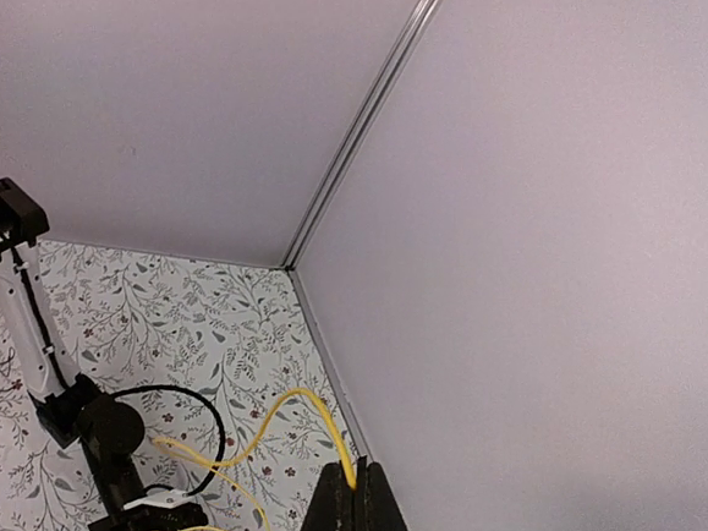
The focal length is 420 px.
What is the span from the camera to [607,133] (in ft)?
1.414

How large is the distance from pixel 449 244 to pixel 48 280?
72.2 centimetres

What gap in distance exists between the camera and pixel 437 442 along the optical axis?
0.601m

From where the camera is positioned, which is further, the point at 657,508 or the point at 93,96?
the point at 93,96

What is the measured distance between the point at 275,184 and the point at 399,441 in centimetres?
59.6

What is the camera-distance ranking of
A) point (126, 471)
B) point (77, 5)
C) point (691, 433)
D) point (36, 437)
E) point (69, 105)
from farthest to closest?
point (69, 105) > point (77, 5) > point (36, 437) > point (126, 471) > point (691, 433)

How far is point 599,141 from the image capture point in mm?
439

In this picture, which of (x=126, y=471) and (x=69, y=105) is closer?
(x=126, y=471)

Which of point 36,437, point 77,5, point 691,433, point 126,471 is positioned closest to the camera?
point 691,433

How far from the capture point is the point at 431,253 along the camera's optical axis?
671mm

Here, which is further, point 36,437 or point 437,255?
point 437,255

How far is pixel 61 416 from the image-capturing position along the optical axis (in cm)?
37.6

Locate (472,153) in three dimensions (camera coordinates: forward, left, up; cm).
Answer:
(61.8, -18.5, 17.4)

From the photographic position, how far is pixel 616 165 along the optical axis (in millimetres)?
420

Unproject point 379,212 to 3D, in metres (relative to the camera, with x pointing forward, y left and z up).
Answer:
(0.798, -0.049, 0.102)

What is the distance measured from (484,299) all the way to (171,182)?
25.84 inches

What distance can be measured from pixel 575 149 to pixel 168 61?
683 mm

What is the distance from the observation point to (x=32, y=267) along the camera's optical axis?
1.130 feet

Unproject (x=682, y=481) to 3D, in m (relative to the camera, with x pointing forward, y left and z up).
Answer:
(0.300, -0.344, -0.224)

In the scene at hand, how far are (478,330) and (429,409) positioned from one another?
0.155 m

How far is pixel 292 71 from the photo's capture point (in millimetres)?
749

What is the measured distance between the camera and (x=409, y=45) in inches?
30.13

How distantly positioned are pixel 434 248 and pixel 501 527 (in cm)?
43.9
